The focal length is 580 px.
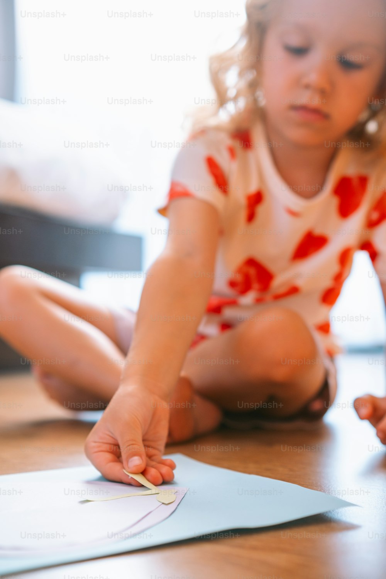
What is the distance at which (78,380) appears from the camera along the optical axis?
2.73ft

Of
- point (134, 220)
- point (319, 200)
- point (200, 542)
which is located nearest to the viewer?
point (200, 542)

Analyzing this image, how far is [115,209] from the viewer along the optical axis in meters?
1.59

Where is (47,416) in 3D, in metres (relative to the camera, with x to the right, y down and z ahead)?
(-0.23, 0.20, 0.94)

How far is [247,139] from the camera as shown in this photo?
0.93m

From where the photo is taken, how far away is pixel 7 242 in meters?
1.34

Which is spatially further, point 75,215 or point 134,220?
point 134,220

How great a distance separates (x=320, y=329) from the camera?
0.94 metres

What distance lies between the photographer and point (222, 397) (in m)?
0.83

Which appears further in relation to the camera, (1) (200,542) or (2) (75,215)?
(2) (75,215)

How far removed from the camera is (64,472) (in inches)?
21.2

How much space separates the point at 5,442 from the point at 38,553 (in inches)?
15.6

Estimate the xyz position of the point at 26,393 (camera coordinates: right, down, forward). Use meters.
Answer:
(-0.35, 0.22, 1.22)

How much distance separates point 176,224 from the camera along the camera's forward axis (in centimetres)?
75

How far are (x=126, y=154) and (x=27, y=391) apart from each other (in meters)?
1.29

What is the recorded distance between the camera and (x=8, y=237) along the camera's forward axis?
1.35 metres

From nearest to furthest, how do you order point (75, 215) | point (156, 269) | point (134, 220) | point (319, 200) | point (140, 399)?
1. point (140, 399)
2. point (156, 269)
3. point (319, 200)
4. point (75, 215)
5. point (134, 220)

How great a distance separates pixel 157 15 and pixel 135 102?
15.7 inches

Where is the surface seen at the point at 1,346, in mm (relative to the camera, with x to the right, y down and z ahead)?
(-524, 157, 1597)

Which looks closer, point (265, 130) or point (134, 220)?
point (265, 130)

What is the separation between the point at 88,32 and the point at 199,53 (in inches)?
20.6

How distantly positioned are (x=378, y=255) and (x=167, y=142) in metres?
1.48

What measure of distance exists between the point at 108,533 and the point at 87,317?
570mm
